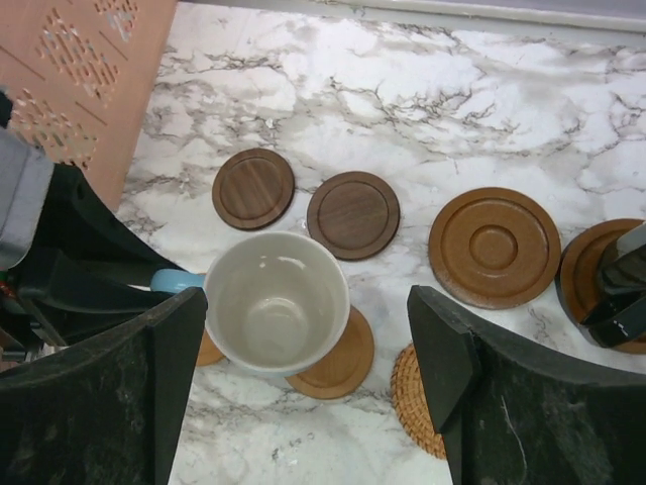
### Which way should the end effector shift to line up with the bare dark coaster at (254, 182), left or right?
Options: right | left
left

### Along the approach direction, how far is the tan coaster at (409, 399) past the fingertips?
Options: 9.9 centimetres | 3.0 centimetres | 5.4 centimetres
3.0 centimetres

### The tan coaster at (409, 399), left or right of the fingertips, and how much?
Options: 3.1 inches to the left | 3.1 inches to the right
3.1 inches to the right

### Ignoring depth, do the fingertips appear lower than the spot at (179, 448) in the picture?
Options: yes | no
no

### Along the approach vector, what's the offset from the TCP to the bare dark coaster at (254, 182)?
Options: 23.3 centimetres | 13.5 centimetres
23.3 centimetres

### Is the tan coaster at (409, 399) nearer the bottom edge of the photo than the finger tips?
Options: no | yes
yes

